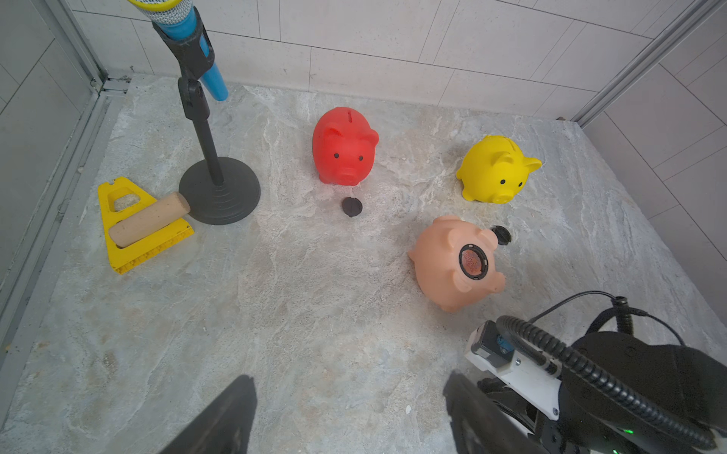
(1) When the red pig seen at (344, 136) is spotted after the yellow pig seen at (496, 169) during a straight side-to-side glance across the photo, toward which side, left or right, is the glance moving?
Solution: left
(2) Suppose the image is rotated so its right edge becomes the top edge. Would the yellow pig seen at (496, 169) be below or above the red pig seen at (344, 136)?
Solution: above
(3) Splitting the photo down the middle, which half would be wrong to throw away if the part of the black stand seen at (218, 185) is needed, right or left?
Solution: left
